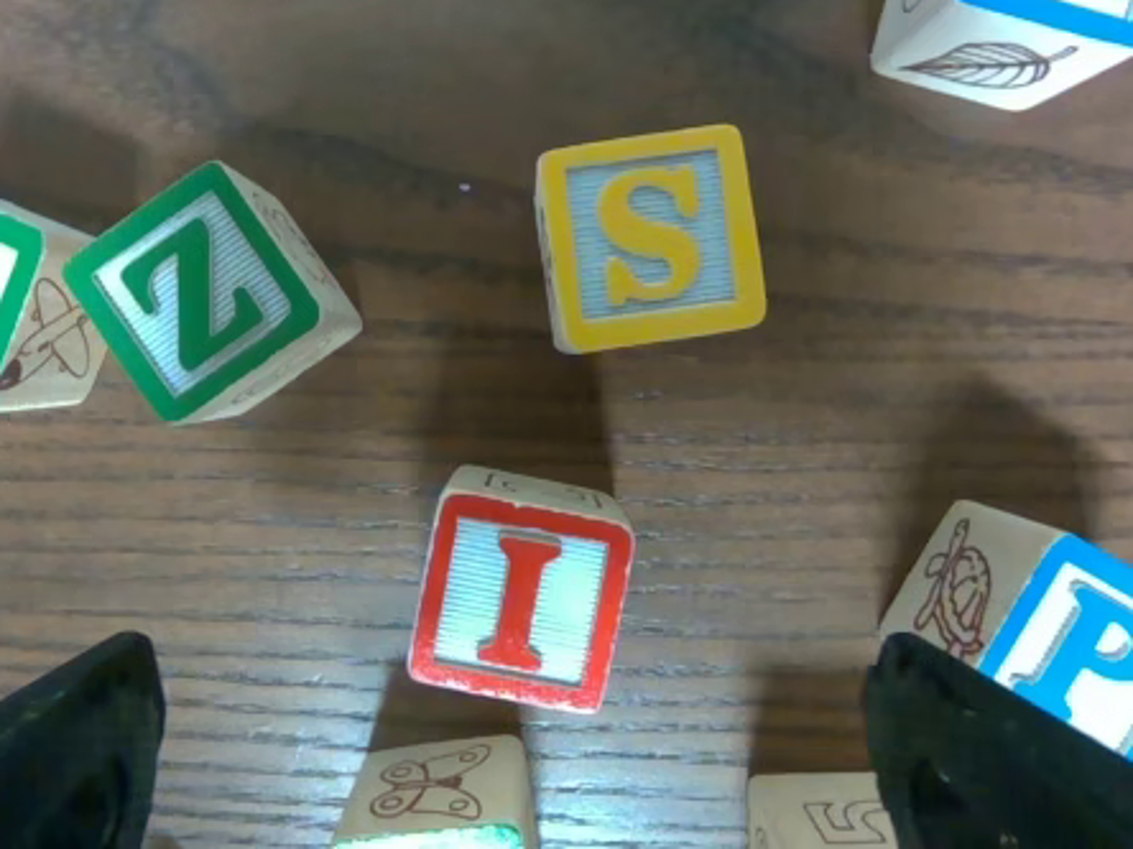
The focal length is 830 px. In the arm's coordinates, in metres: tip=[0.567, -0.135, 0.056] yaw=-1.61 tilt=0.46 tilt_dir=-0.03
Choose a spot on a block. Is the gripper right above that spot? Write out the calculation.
Block: at (644, 212)
Where the gripper would land: (500, 620)
Gap right in the picture ≈ 0.021 m
Gap up in the picture ≈ 0.060 m
Picture right, in the arm's axes = (cos(yaw), sin(yaw)) = (cos(-1.61), sin(-1.61)) = (-0.039, -0.999)
Picture up, in the arm's axes = (-sin(yaw), cos(yaw)) = (0.999, -0.039)
Move = gap right × picture right + gap up × picture up = 0.021 × (-0.039, -0.999) + 0.060 × (0.999, -0.039) = (0.059, -0.023) m
New position = tip + move = (0.567, -0.135) + (0.059, -0.023) = (0.626, -0.158) m
Distance to move = √(0.059² + (-0.023)²) = 0.063 m
Lined up (within 0.02 m)? 0.063 ≥ 0.02, so no
